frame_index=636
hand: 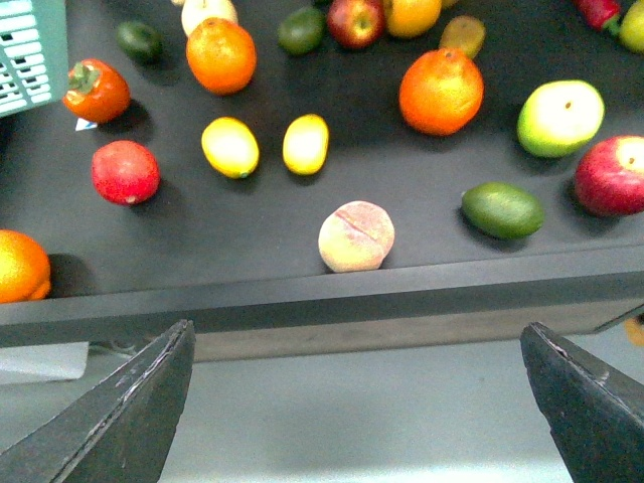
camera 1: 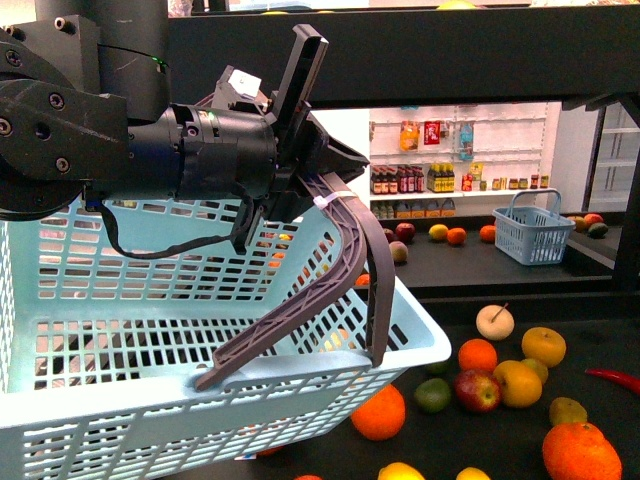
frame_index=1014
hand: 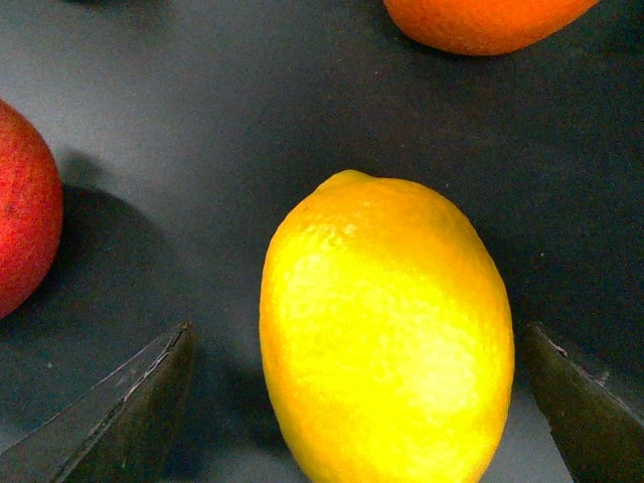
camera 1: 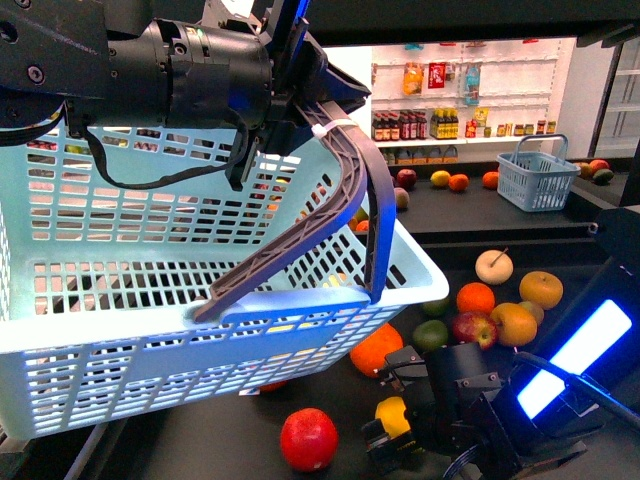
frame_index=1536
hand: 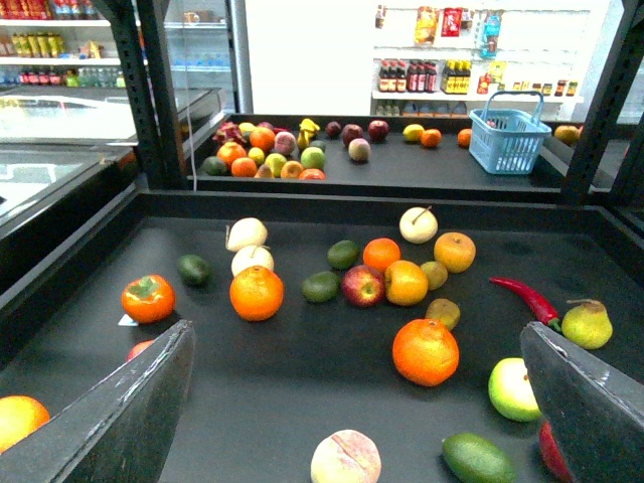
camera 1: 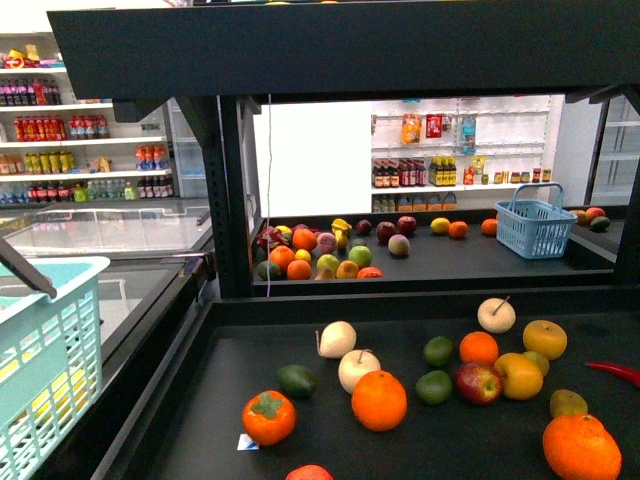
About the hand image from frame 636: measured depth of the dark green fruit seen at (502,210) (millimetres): 395
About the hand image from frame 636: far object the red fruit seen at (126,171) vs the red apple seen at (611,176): red fruit
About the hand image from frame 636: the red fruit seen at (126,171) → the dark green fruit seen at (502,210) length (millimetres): 410
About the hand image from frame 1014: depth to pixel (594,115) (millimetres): 168
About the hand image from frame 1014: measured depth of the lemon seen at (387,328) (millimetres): 81
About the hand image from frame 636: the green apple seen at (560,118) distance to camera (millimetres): 419
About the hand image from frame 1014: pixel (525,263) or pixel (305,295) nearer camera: pixel (305,295)
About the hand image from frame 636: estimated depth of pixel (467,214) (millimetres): 425
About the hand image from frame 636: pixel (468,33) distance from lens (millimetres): 517
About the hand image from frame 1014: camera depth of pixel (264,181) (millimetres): 156
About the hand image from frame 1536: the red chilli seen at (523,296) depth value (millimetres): 776
